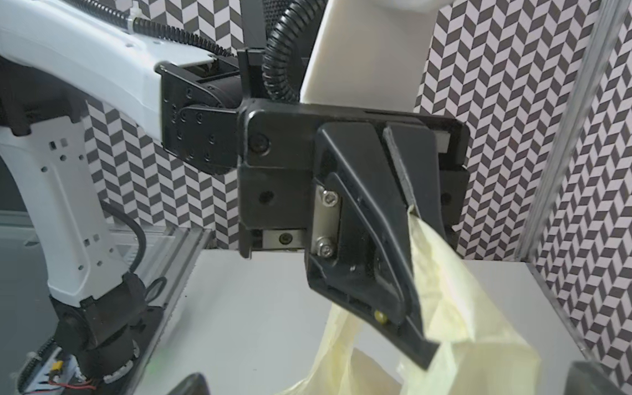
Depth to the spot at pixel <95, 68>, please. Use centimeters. 28.6 cm
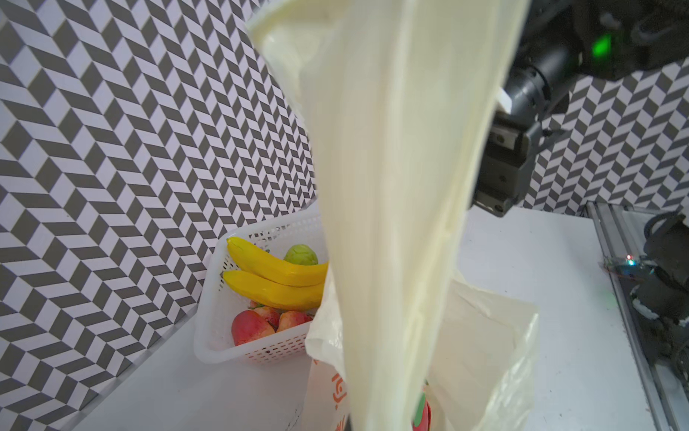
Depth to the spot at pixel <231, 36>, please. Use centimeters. 53.2 cm
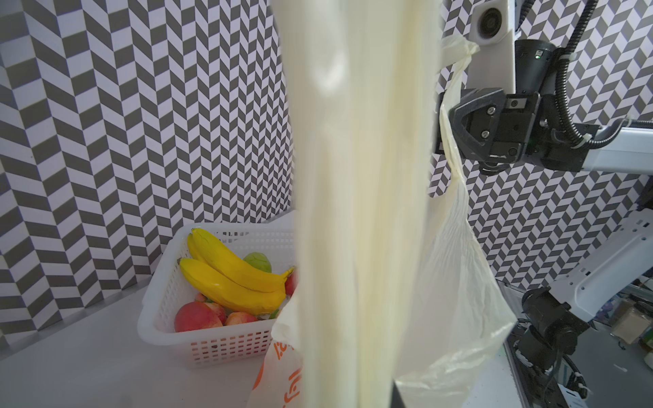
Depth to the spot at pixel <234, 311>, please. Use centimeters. 38.0 cm
